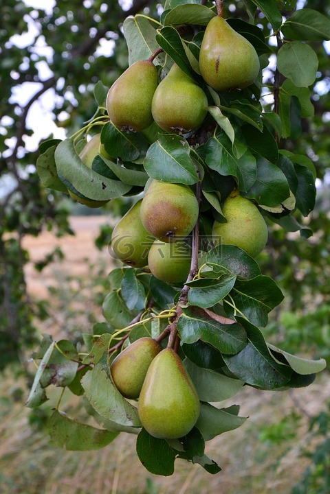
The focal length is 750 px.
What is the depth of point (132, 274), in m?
0.875
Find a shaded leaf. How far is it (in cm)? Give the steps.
Position in the image: (77, 434)
Endpoints: (48, 427), (110, 442)
Apparent span = sqrt((110 - 48)^2 + (442 - 427)^2) = 64 px
Physical span: about 6.8 cm
Depth = focal length * physical span / apparent span = 750 * 6.8 / 64 = 79.7 cm
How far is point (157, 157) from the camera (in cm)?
71.1
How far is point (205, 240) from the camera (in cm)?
77.0
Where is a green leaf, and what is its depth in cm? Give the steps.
Position in the image: (85, 175)
Endpoints: (55, 151), (117, 197)
Apparent span = sqrt((117 - 55)^2 + (197 - 151)^2) = 77 px
Physical span: about 8.0 cm
Depth = focal length * physical span / apparent span = 750 * 8.0 / 77 = 77.9 cm
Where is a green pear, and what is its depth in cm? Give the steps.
Position in the image: (168, 398)
Endpoints: (166, 348), (170, 438)
Apparent span = sqrt((170 - 166)^2 + (438 - 348)^2) = 90 px
Physical span: about 8.0 cm
Depth = focal length * physical span / apparent span = 750 * 8.0 / 90 = 66.7 cm
